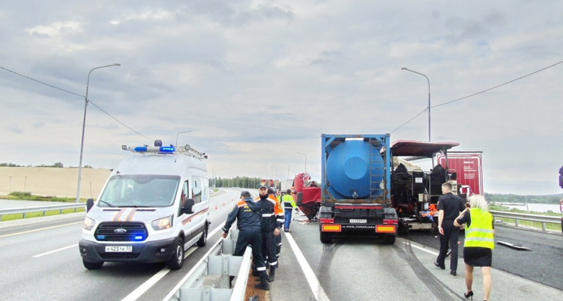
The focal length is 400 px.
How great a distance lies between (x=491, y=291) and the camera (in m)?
6.51

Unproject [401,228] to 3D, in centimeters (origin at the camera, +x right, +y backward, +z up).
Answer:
(442, -1476, -287)

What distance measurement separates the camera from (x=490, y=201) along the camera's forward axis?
26.7 metres

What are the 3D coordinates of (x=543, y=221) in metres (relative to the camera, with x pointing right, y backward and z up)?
(9.99, -15.35, -2.73)

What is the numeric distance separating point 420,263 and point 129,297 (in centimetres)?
622

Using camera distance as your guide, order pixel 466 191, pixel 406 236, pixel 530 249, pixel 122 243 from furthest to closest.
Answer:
1. pixel 466 191
2. pixel 406 236
3. pixel 530 249
4. pixel 122 243

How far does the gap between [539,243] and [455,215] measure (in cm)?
583

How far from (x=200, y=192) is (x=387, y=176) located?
221 inches

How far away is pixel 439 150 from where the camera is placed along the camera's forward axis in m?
14.8

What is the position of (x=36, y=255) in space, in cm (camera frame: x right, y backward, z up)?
(-582, -955, -249)

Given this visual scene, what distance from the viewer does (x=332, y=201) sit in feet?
41.0

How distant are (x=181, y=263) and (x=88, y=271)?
176cm

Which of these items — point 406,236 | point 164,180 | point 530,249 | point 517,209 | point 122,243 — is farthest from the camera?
point 517,209

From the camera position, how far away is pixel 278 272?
809cm

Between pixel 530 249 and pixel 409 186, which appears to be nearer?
pixel 530 249

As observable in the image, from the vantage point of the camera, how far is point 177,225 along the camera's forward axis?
25.9ft

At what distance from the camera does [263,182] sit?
24.2 ft

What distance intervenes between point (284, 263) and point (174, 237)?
2.66 m

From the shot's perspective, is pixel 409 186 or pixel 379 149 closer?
pixel 379 149

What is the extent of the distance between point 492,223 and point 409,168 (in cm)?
949

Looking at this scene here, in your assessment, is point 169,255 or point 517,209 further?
point 517,209

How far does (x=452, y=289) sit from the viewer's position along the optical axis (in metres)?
6.73

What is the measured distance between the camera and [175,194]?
8.25m
